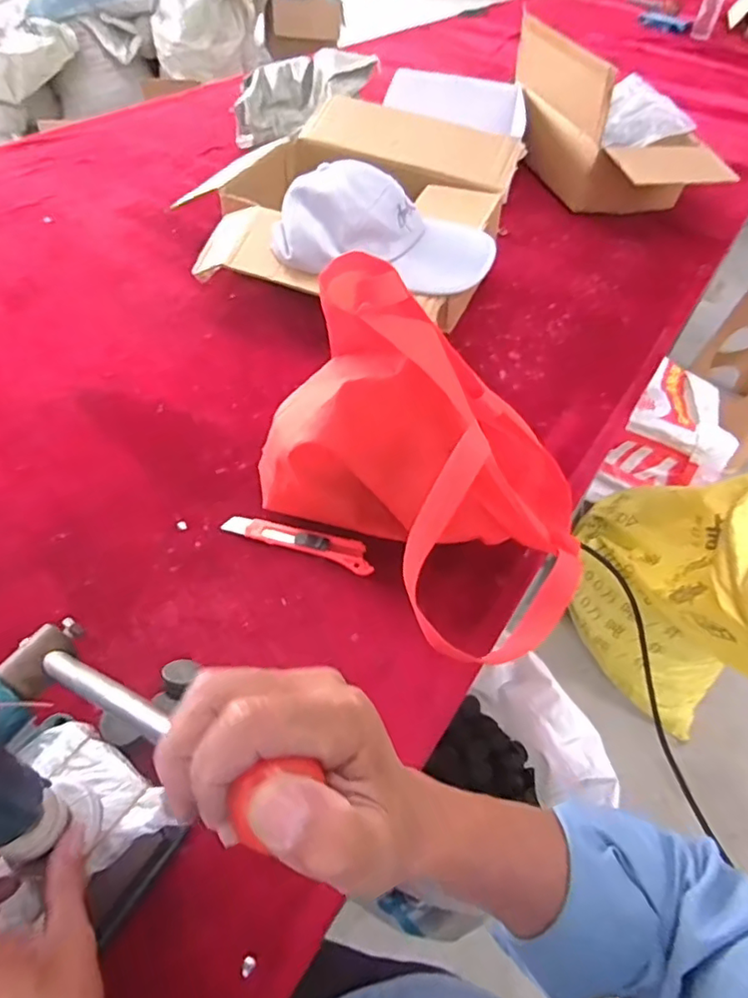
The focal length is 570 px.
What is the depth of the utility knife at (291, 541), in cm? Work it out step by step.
Edges: (225, 521), (374, 570)
Real size across the line of sight ≈ 16.1 cm
Size in pixels = √((374 − 225)² + (570 − 521)²) = 157 px
Distance = focal length × real size ÷ size in pixels = 570 × 16.1 ÷ 157 = 58.5 cm
